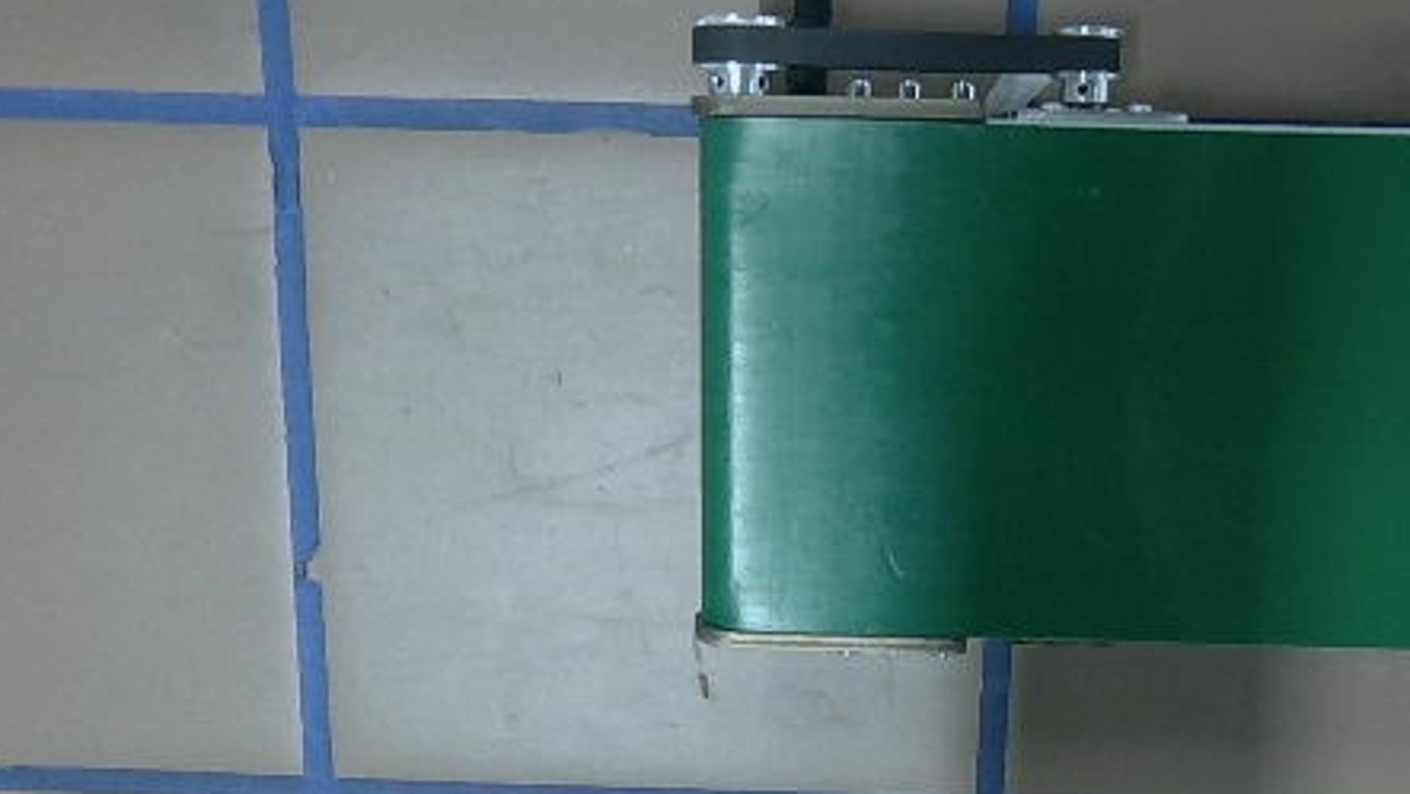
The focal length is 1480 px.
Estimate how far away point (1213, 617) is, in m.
0.433
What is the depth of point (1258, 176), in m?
0.408
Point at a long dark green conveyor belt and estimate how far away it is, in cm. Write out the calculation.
Pixel: (1201, 387)
Opposite edges: (1280, 642), (1290, 132)
Apparent span = √((1290 − 1280)² + (642 − 132)²) = 510 px
Real span ≈ 14.6 cm
Distance from the camera = focal length × real span / apparent span = 1480 × 14.6 / 510 = 42.4 cm
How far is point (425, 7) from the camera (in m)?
0.471
